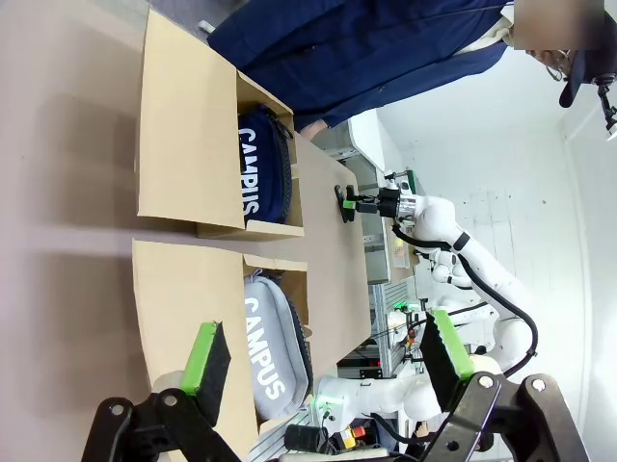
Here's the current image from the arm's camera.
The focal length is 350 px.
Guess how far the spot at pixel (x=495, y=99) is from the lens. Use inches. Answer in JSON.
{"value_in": 113.2}
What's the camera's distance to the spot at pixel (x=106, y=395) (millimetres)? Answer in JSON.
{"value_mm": 309}
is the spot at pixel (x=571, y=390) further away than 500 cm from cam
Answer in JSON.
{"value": false}
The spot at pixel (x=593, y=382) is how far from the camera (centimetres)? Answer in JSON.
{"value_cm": 242.1}
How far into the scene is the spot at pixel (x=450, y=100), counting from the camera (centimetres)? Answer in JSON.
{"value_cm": 300.1}
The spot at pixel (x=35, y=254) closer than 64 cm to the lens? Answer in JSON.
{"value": true}
